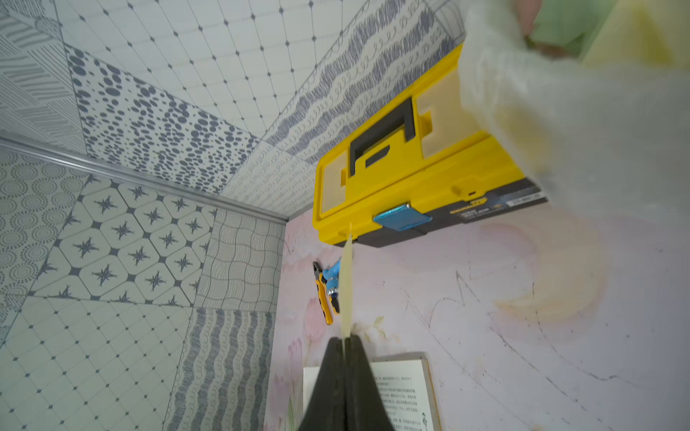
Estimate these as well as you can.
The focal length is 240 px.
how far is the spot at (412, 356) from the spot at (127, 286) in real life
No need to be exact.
75 centimeters
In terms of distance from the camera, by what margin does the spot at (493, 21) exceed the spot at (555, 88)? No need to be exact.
4 centimeters
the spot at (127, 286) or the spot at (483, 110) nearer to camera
The spot at (483, 110)
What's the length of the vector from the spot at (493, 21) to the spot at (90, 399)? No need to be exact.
96 centimeters
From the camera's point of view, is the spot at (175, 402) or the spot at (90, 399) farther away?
The spot at (175, 402)
